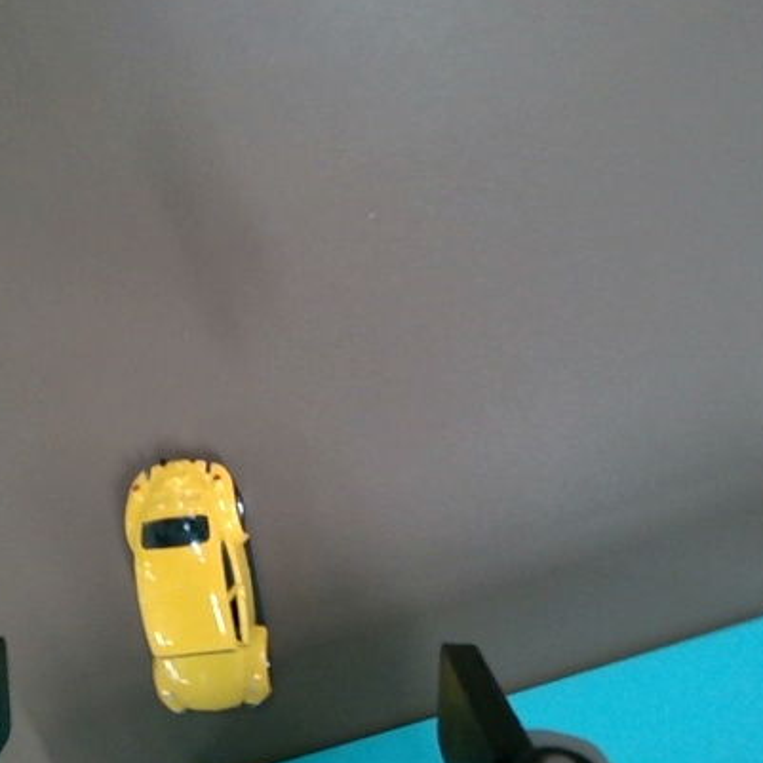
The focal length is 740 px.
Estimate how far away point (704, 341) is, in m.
0.281
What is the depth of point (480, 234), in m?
0.279
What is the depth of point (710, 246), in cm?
27.5
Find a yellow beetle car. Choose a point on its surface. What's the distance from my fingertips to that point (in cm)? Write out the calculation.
Where the fingertips would meet: at (230, 659), depth: about 16.4 cm
Yellow beetle car: at (208, 640), depth: about 28.0 cm
Ahead = object depth - fingertip depth = 28.0 - 16.4 = 11.6 cm
Right of the fingertips: about -1.6 cm
Down from the fingertips: about 3.5 cm
Straight-line distance = sqrt(ahead^2 + right^2 + down^2) = sqrt(11.6^2 + (-1.6)^2 + 3.5^2) = 12.2 cm
